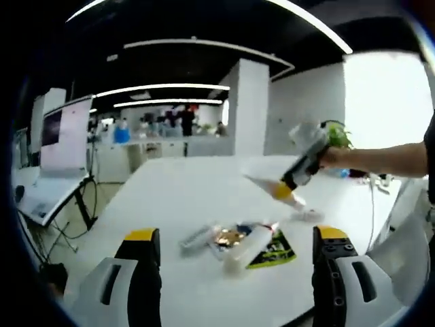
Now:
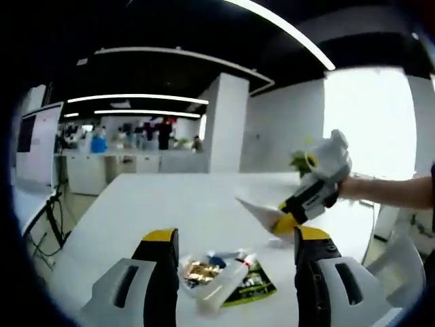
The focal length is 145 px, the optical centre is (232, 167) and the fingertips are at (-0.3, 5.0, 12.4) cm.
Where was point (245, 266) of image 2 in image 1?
[268, 234]
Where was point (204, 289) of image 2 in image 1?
[230, 253]
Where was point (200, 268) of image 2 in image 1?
[229, 235]
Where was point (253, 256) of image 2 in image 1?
[276, 225]
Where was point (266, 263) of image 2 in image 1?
[288, 232]
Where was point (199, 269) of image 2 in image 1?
[228, 235]
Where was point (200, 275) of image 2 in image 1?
[228, 240]
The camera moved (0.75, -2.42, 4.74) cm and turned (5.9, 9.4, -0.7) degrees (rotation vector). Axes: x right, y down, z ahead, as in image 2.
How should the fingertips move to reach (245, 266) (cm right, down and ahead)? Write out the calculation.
Same point in image 1: (268, 234)
Lens distortion: too large to triangulate
Depth ≈ 23.6 cm
Right of the camera ≈ 2.5 cm
Down from the camera ≈ 19.5 cm
From the fingertips = (right, down, depth) - fingertips = (2.5, 19.5, 23.6) - (-0.3, 5.0, 12.4) = (2.8, 14.5, 11.2) cm
Between the fingers? no
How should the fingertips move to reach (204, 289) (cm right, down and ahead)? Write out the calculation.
Same point in image 1: (230, 253)
Lens distortion: too large to triangulate
Depth ≈ 17.4 cm
Right of the camera ≈ -4.7 cm
Down from the camera ≈ 20.3 cm
From the fingertips = (right, down, depth) - fingertips = (-4.7, 20.3, 17.4) - (-0.3, 5.0, 12.4) = (-4.4, 15.3, 5.0) cm
Between the fingers? no
